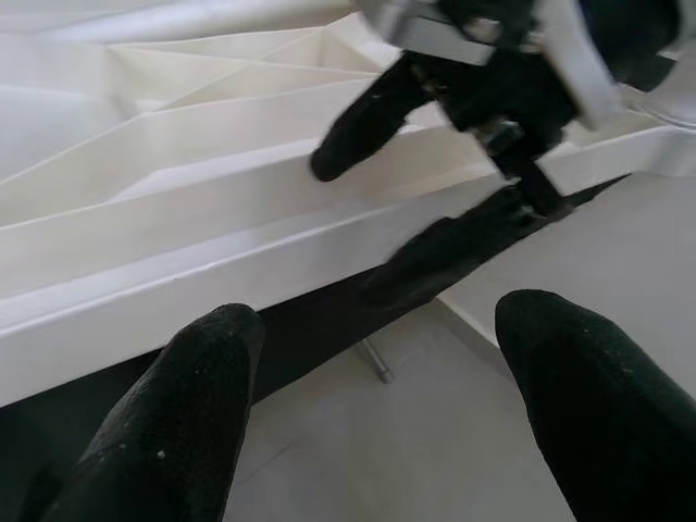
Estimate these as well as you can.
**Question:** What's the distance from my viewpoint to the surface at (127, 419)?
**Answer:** 6.1 cm.

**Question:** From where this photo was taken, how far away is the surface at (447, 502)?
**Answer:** 79.2 cm.

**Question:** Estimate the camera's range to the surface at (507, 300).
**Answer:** 10.1 cm.

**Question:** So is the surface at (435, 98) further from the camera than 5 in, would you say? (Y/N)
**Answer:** Y.

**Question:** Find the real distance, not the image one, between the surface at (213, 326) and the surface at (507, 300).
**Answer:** 6.4 cm.

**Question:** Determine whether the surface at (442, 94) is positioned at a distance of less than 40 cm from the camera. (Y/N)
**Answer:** Y.

